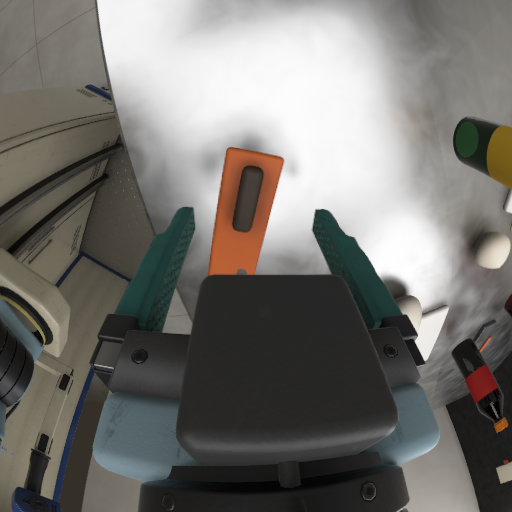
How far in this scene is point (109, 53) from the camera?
5.39 inches

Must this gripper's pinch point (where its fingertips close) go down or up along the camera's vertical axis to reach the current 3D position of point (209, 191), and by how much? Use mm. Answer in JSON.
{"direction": "up", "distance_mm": 33}

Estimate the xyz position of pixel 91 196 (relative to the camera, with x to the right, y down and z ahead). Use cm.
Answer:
(-65.1, -23.6, 82.1)

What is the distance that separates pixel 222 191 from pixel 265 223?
1.97 inches

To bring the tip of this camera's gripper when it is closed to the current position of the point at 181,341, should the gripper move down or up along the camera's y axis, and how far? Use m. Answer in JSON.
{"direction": "down", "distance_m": 0.048}

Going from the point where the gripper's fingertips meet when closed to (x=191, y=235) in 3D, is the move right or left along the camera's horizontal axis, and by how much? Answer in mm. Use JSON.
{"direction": "left", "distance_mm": 39}

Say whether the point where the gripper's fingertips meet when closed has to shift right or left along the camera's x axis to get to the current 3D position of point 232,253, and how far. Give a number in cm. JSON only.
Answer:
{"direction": "left", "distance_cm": 2.3}

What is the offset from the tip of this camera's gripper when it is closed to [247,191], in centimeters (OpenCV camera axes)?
(-0.6, -2.6, 2.9)

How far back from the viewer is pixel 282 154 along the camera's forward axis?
0.202m

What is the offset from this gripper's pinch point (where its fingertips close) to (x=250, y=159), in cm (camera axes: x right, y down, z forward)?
(-0.4, -5.4, 3.0)

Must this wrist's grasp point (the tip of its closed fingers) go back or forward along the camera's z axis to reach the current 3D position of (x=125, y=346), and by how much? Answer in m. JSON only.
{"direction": "back", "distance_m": 0.109}

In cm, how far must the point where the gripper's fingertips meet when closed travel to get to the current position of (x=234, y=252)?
8.7

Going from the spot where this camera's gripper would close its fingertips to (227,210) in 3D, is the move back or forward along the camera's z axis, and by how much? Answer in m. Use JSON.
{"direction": "forward", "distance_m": 0.056}

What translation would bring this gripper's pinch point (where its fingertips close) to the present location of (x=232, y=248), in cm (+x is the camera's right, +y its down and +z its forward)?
(-2.2, 1.8, 7.9)

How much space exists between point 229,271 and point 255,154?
0.406 ft

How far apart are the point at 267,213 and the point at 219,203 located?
0.045m

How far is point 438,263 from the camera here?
27.9 cm

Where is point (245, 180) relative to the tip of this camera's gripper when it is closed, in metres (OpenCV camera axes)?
(-0.007, -0.034, 0.024)

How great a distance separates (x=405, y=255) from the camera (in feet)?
0.881

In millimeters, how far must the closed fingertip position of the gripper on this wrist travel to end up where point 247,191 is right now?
39
